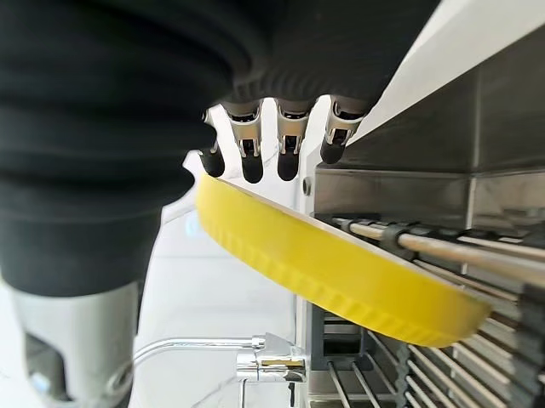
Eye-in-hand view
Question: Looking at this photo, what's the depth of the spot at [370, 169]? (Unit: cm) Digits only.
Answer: 34.4

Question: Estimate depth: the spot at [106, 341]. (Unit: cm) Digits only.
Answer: 6.1

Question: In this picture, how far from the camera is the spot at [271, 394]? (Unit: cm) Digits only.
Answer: 57.9

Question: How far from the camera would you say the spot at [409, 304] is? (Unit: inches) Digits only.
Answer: 4.6

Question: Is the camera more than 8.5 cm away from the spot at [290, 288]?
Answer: yes

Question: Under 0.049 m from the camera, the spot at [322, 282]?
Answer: no

